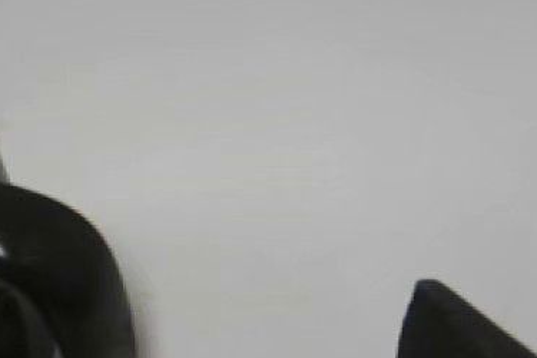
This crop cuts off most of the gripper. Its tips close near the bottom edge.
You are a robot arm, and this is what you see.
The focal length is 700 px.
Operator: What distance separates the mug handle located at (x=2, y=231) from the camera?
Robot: 9.0 centimeters.
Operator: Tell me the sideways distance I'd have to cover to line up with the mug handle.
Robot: 2.8 centimeters to the left.
